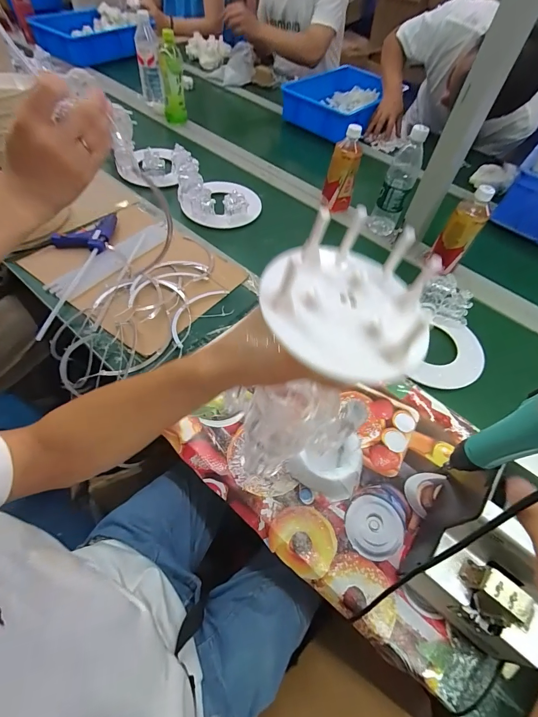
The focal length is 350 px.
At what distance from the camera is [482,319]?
2.262ft

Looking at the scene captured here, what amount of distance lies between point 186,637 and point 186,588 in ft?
0.30

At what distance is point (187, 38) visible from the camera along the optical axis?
1.48 meters

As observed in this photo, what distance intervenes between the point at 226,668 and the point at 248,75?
1.69m

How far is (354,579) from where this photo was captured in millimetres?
423

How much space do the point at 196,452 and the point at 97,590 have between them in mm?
190

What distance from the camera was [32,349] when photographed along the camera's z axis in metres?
0.74

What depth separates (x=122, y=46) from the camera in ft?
4.28

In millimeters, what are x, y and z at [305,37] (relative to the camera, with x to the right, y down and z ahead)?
(132, -1155, 1254)

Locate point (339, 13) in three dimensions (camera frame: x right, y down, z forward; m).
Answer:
(0.278, -1.363, 1.379)

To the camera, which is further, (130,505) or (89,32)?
(89,32)

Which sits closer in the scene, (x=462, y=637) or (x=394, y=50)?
(x=462, y=637)

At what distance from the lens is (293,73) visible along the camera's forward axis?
1.35m

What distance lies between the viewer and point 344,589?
16.43 inches

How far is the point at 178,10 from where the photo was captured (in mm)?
1781

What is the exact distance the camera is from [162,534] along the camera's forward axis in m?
0.56

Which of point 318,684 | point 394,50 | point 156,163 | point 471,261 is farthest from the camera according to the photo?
point 394,50

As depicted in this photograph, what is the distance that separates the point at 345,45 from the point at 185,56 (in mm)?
1406

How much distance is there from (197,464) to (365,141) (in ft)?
3.80

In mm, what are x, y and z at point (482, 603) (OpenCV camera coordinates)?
(215, 247, 352)

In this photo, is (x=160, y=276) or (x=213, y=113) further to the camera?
(x=213, y=113)

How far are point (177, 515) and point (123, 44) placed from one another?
1.66 meters

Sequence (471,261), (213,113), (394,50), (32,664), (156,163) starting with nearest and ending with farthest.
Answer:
(32,664)
(156,163)
(471,261)
(394,50)
(213,113)
